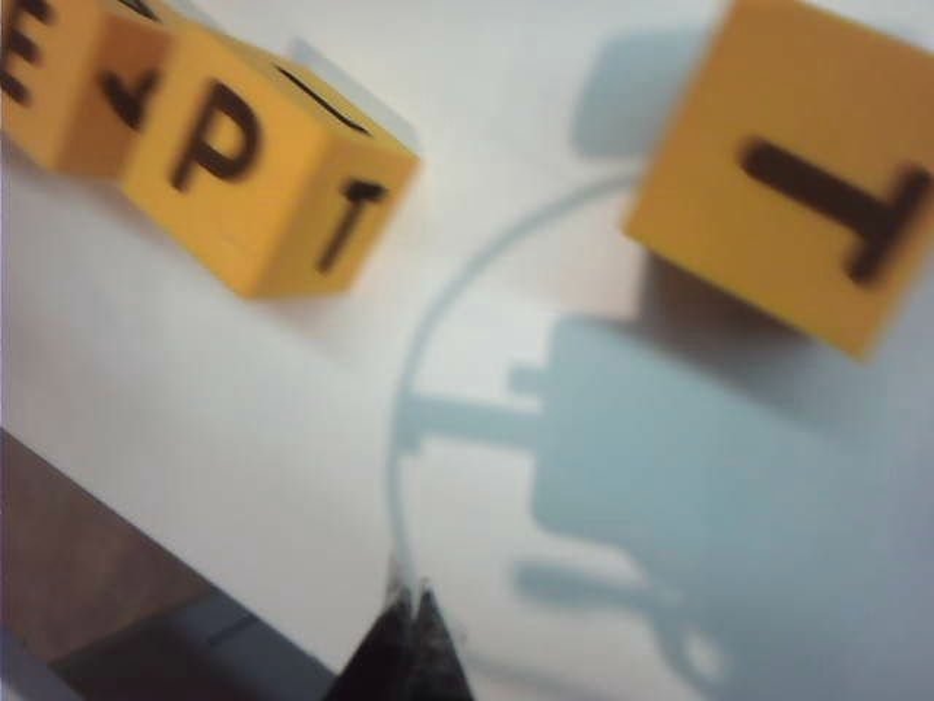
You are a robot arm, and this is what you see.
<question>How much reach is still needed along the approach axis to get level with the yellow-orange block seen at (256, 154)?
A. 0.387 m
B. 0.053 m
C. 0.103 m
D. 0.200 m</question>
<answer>C.</answer>
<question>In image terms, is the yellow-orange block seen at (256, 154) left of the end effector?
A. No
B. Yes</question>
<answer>B.</answer>
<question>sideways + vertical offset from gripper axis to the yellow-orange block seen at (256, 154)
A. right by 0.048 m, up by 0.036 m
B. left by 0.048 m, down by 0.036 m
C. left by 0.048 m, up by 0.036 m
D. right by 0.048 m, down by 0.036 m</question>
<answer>C.</answer>
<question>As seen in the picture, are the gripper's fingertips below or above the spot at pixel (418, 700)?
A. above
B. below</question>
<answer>A.</answer>
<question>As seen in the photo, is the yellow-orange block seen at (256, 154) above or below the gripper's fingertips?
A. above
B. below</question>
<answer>A.</answer>
